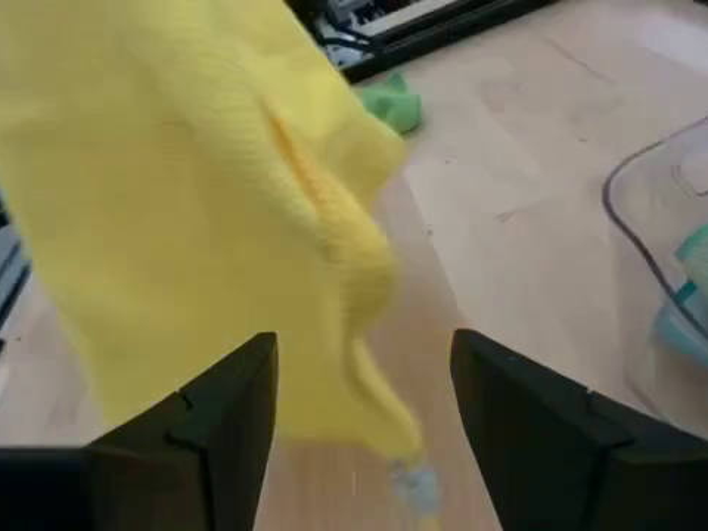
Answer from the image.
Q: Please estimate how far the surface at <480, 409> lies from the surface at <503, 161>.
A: About 0.326 meters
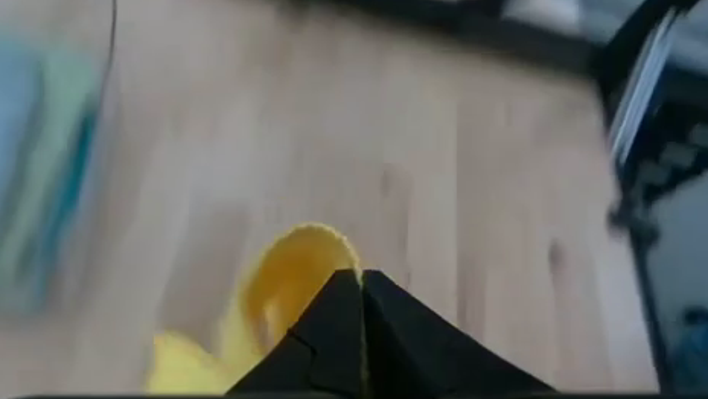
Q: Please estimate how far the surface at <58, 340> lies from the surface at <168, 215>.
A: About 0.122 meters
